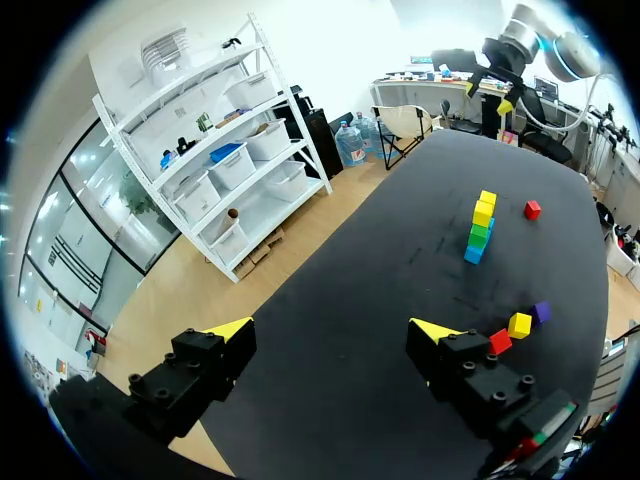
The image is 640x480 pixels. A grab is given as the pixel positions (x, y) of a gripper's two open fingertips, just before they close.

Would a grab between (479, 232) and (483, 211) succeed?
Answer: No

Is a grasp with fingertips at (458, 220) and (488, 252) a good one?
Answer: No

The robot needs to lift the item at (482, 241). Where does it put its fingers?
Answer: [[467, 216], [495, 226]]

